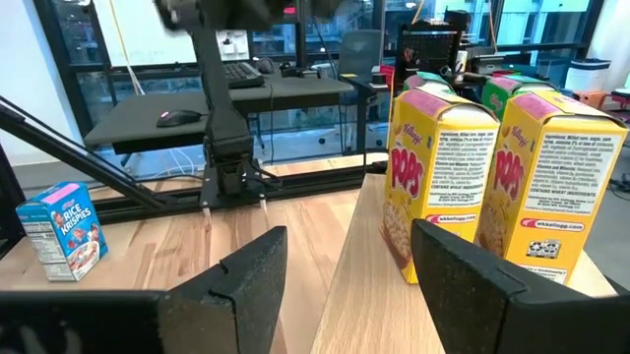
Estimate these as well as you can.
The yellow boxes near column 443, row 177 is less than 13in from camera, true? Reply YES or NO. YES
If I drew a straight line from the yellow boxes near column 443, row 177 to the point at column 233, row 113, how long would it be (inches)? My estimate is 18.6in.
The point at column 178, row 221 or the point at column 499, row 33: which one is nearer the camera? The point at column 178, row 221 is in front.
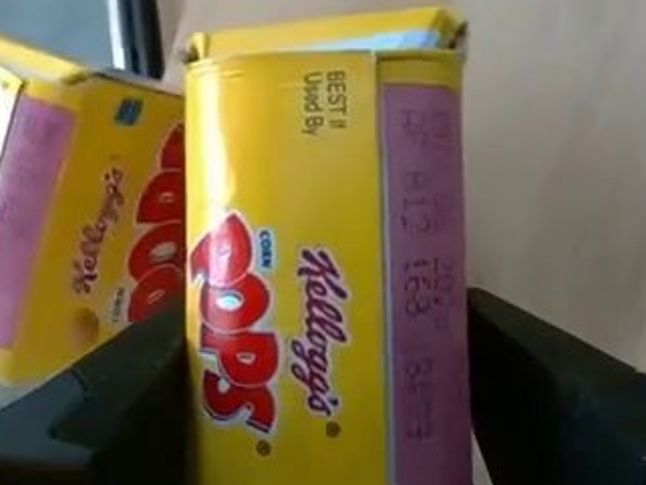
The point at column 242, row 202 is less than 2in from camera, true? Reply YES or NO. NO
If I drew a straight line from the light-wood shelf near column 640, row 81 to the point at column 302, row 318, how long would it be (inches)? My estimate is 6.1in.
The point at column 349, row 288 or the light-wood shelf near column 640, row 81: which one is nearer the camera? The point at column 349, row 288 is in front.
